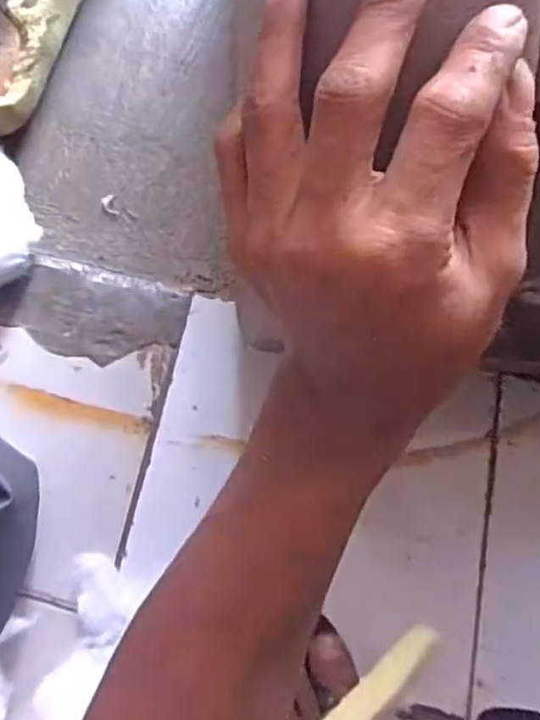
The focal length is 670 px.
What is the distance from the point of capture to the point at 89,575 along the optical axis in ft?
1.895

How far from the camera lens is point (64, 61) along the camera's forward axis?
69.1cm

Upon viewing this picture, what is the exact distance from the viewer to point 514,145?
21.5cm

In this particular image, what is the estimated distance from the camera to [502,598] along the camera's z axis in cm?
64.4

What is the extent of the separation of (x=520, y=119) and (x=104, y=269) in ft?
1.672

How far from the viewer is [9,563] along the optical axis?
1.727ft

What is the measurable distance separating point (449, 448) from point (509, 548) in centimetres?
9.0

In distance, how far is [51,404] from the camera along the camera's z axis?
60.5 centimetres

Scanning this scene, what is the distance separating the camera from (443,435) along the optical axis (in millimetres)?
673

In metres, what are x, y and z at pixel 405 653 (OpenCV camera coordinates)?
(0.082, 0.187, 0.511)

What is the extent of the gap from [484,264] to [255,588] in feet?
0.472

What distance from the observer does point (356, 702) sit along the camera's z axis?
19.89 inches

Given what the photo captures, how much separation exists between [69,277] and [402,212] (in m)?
0.503

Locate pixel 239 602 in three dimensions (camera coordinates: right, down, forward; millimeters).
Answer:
(-15, 88, 276)

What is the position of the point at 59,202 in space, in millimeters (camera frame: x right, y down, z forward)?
(-221, -167, 653)

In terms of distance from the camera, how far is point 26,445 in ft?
1.937

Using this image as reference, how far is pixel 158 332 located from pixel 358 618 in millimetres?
300
